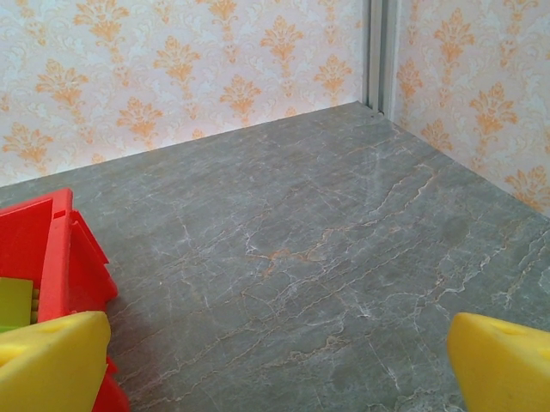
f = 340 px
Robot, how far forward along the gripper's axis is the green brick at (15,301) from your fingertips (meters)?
0.091 meters

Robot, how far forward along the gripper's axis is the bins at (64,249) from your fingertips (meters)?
0.078 meters

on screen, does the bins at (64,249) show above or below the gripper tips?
above

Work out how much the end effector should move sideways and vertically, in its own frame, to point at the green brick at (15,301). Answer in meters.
left 0.164 meters / down 0.073 meters

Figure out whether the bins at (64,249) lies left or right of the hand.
left

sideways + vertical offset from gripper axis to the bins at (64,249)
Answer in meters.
left 0.113 meters / down 0.026 meters

